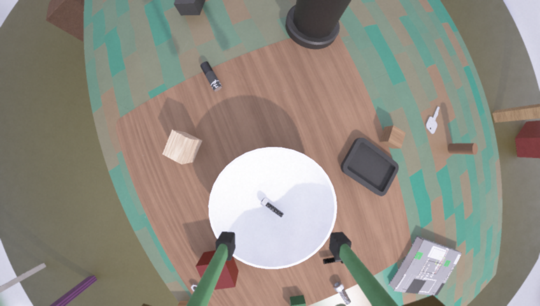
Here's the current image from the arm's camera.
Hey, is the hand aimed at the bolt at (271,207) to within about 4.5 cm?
yep
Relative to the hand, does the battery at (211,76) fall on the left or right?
left
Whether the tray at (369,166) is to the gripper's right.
yep
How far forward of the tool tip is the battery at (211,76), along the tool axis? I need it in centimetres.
15.8
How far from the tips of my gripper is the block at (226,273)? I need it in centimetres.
18.9
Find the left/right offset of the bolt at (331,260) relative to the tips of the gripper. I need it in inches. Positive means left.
-3.6
